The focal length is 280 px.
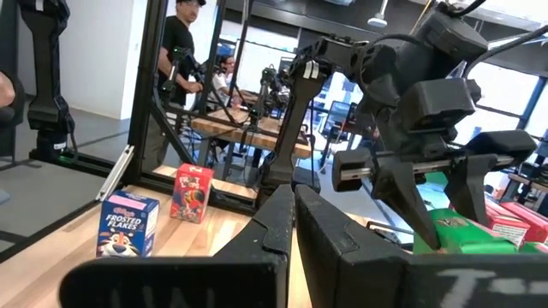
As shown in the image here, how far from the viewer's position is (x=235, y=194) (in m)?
0.79

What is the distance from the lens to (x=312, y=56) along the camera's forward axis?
56.0 cm

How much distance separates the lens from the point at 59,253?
0.45m

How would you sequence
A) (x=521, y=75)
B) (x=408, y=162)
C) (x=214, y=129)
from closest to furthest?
(x=408, y=162)
(x=214, y=129)
(x=521, y=75)

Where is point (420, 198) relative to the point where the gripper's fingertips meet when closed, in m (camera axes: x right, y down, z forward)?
(0.121, 0.023, 0.137)

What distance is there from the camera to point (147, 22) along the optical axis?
627 millimetres

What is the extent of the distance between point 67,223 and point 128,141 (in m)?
0.24

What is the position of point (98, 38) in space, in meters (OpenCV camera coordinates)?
(-2.148, -1.405, 3.431)

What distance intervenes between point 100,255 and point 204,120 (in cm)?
141.5

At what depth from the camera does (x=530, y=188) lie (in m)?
3.10

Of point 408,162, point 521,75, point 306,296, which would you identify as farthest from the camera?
point 521,75

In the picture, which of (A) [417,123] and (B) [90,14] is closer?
(A) [417,123]

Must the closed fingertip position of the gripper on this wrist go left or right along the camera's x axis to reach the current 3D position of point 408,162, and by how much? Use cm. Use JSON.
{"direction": "right", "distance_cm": 11.4}

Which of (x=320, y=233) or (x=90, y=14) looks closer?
(x=320, y=233)

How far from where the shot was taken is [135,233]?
424mm

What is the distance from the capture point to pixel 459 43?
10.17 inches

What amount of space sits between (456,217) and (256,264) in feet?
0.87

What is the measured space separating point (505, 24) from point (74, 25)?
540.1 cm

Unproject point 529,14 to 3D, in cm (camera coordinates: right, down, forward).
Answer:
(310.3, -165.1, 333.9)

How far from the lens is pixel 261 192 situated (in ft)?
2.37

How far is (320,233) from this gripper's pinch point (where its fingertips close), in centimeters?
3.7

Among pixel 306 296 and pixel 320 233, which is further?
pixel 306 296

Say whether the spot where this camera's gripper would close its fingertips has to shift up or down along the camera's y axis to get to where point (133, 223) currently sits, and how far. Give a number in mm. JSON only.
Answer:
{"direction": "down", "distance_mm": 90}

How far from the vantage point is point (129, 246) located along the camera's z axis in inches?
16.93

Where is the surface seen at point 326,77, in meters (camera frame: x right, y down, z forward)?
(0.120, -0.164, 0.611)

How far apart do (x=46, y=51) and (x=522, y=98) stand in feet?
16.89

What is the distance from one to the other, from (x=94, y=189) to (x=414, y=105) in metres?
0.77
